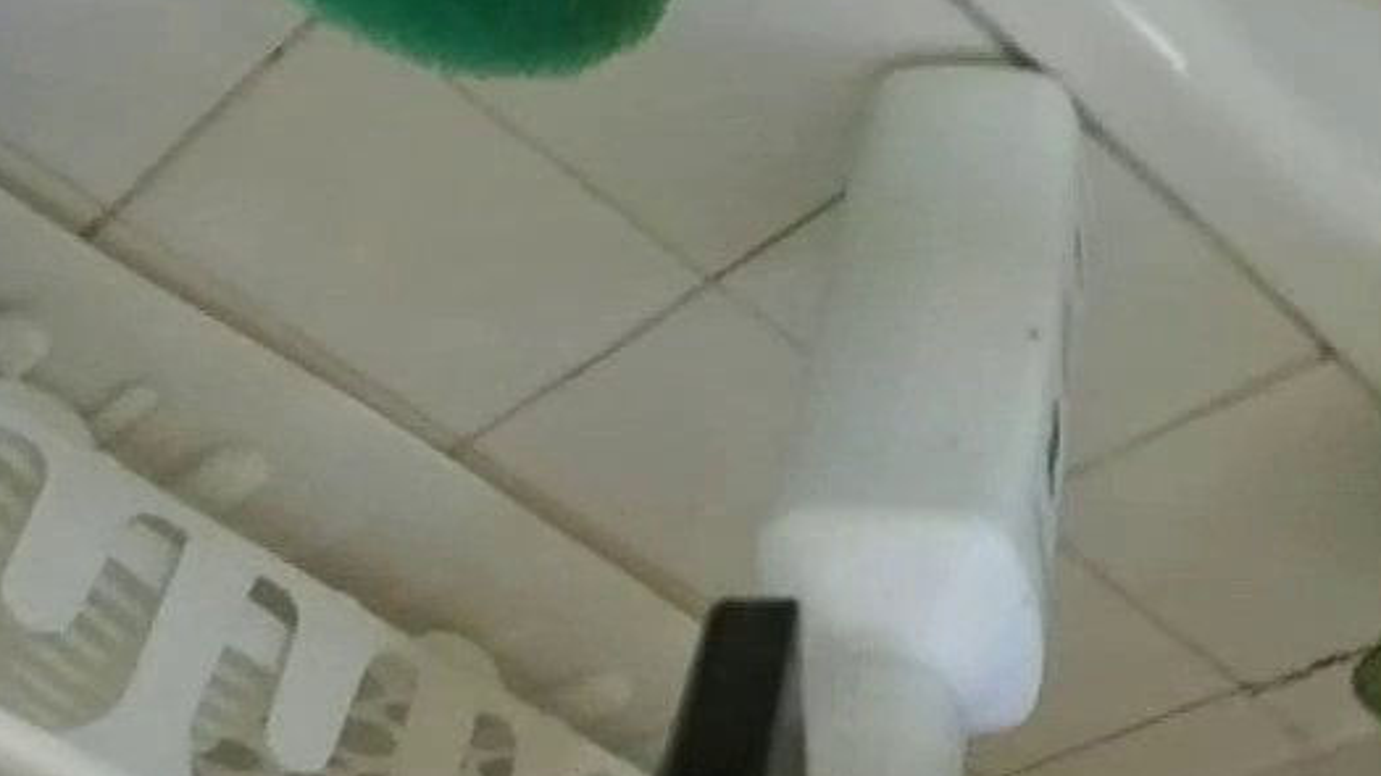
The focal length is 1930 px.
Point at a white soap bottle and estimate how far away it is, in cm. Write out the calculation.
Pixel: (906, 537)
Endpoints: (787, 477), (1055, 503)
Size in pixels = sqrt((1055 - 787)^2 + (503 - 477)^2) = 269 px
Actual size ≈ 5.0 cm
Depth = focal length * actual size / size in pixels = 1930 * 5.0 / 269 = 35.9 cm
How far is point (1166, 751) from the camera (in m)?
0.62
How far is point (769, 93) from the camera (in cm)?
43.0
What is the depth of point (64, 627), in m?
0.49
